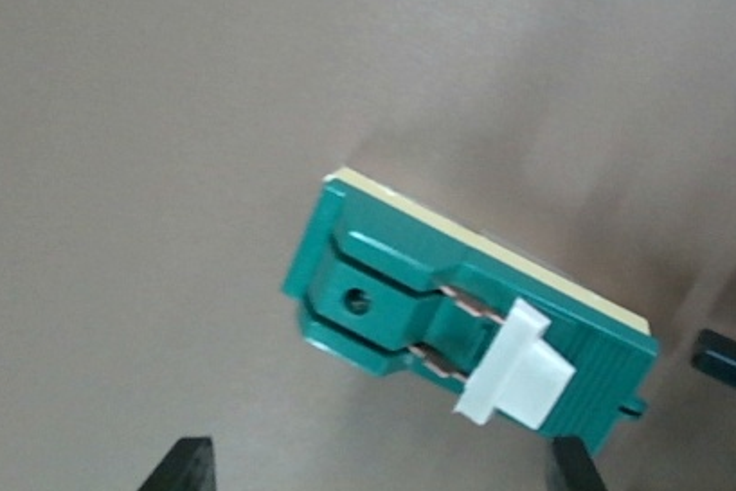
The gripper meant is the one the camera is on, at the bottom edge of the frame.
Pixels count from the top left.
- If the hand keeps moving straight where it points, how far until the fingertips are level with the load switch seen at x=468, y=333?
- 5.5 cm
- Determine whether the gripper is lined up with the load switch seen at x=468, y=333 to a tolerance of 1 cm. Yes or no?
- no
